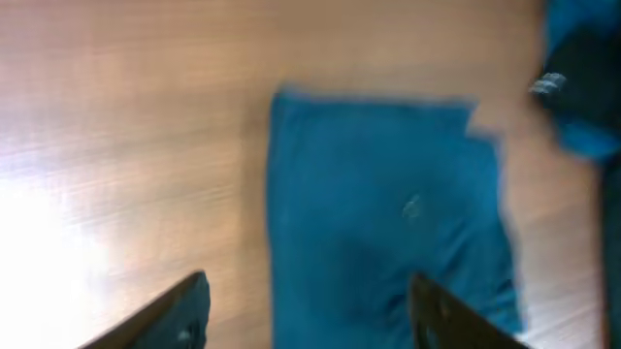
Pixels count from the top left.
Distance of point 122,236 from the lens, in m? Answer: 0.250 m
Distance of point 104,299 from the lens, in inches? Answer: 9.5 in
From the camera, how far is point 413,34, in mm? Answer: 354 mm
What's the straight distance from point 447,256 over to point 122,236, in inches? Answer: 12.0 in
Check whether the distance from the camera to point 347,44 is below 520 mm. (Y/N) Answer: Y
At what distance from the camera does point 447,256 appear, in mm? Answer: 327 mm
